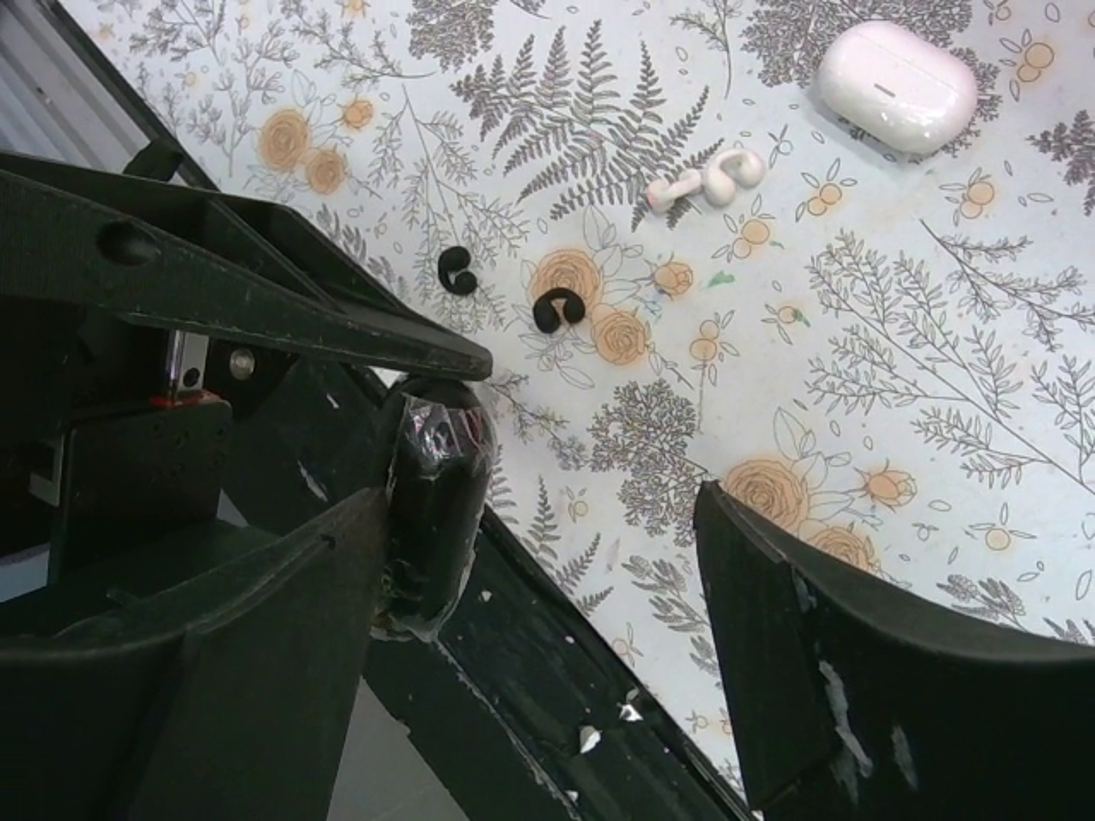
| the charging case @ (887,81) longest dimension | 6.6 centimeters |
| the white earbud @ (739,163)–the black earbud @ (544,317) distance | 11.9 centimeters |
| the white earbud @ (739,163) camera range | 31.4 centimeters |
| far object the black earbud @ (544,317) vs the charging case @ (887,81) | the black earbud |
